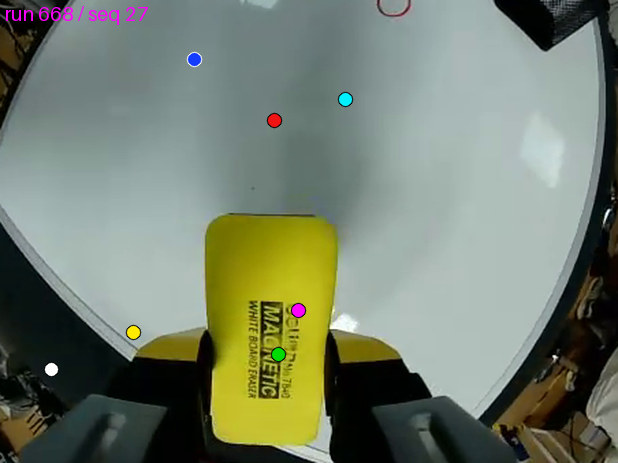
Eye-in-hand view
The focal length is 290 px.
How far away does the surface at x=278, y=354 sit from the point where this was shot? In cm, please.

9.5 cm

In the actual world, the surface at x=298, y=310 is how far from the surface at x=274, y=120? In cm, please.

12.7 cm

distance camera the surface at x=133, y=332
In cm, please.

18.9 cm

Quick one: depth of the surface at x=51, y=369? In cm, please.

19.6 cm

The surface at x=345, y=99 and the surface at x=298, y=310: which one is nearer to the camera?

the surface at x=298, y=310

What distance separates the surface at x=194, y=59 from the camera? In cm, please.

16.9 cm

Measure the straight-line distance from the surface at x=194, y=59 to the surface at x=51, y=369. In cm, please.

35.3 cm

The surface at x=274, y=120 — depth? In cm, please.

17.5 cm

